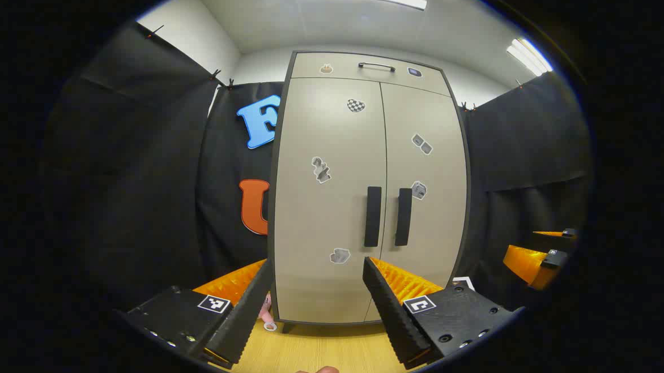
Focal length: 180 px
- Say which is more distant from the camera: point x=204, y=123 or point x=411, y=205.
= point x=204, y=123
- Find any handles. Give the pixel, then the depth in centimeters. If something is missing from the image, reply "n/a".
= x=372, y=216, 35.0 centimetres
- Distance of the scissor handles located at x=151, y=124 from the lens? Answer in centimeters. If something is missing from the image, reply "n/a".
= n/a
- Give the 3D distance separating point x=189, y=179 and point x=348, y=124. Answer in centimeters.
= 75.9
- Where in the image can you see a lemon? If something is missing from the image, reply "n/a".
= n/a
